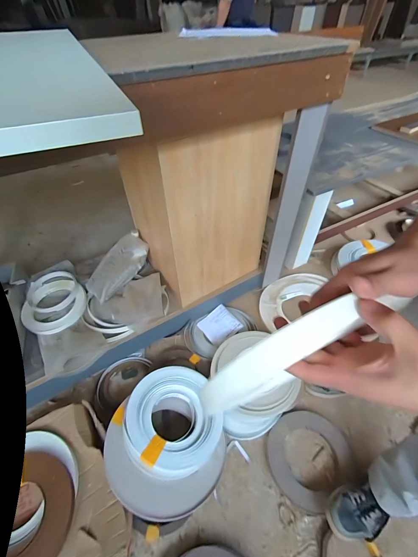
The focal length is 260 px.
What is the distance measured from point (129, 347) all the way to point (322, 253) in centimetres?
109.5

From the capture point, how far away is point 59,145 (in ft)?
0.669

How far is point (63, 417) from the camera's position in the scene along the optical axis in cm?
79.9

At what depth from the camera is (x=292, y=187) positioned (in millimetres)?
924

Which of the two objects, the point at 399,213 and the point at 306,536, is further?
the point at 399,213

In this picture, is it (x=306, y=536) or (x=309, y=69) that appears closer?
(x=309, y=69)

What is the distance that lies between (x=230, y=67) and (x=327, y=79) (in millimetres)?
305

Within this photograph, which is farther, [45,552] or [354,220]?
[354,220]

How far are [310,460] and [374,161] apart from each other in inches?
45.76

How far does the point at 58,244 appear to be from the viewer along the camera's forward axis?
58.06 inches

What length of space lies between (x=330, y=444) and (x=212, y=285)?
66.0 cm

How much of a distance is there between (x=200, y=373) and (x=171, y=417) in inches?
6.52

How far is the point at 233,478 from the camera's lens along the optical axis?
773 millimetres

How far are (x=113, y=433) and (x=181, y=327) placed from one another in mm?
455

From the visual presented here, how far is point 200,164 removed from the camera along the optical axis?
0.675m

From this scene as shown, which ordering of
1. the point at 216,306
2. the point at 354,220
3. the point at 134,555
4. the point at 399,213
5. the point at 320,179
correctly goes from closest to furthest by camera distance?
the point at 134,555, the point at 320,179, the point at 216,306, the point at 354,220, the point at 399,213

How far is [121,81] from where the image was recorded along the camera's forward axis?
43.5 centimetres

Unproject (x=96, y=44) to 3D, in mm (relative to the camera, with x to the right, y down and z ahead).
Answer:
(-342, -712, 790)

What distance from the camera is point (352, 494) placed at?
26.42 inches

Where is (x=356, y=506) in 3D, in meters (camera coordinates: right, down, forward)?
(0.372, 0.576, 0.654)

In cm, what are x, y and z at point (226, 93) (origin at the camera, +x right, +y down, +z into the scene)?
(3.7, -38.8, 54.5)

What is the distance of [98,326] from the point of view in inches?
37.06

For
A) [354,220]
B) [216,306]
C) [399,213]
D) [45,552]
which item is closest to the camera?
[45,552]
